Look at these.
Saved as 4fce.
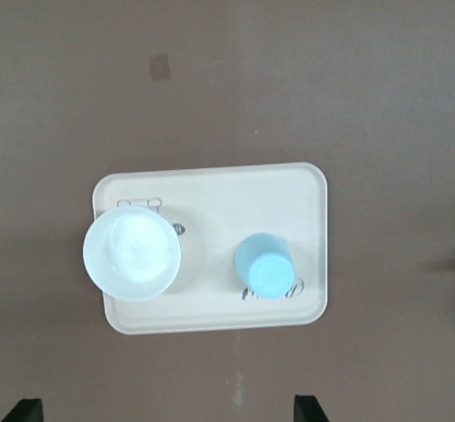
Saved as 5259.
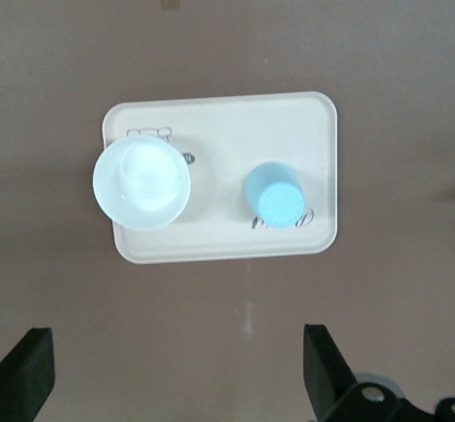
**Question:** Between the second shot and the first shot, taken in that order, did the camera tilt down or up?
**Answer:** up

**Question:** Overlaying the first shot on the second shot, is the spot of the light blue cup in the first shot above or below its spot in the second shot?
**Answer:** below

